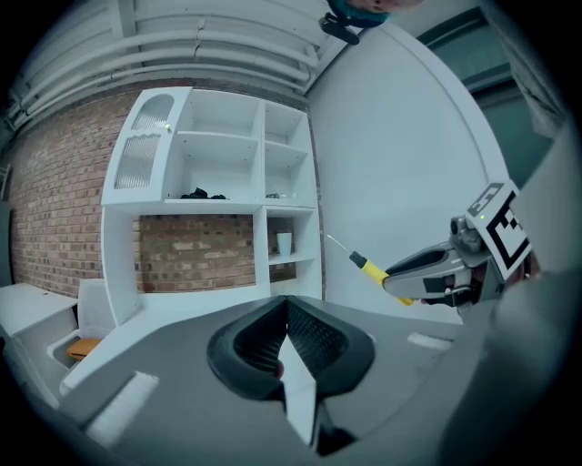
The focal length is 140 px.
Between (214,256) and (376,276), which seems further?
(214,256)

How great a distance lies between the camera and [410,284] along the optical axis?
120 mm

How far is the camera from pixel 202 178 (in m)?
0.685

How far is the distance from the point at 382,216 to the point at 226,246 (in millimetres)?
941

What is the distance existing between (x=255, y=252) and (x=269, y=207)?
27.2cm

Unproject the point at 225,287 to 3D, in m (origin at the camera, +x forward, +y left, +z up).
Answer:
(0.780, 0.408, -0.348)

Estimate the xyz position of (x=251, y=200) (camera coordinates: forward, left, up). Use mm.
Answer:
(574, 168, 135)

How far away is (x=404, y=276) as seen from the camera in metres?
0.132

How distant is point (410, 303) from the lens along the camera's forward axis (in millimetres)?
134

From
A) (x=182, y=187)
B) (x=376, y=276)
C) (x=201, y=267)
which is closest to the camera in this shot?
(x=376, y=276)

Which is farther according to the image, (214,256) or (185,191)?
(214,256)

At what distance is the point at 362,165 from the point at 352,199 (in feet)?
0.784

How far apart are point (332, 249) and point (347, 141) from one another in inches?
32.99

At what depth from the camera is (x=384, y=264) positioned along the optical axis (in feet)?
2.266

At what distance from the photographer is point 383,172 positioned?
65.9 centimetres

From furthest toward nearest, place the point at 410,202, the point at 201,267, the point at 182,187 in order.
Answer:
the point at 201,267, the point at 182,187, the point at 410,202

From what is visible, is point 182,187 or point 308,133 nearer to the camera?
point 182,187

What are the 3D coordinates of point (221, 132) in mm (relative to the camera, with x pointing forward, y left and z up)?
(736, 455, 660)

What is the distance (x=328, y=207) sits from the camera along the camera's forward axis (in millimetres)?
1091

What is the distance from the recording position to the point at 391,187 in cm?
62.8

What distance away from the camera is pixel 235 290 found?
73.0cm

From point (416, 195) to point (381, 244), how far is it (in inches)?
12.83

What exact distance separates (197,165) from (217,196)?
10.71 inches
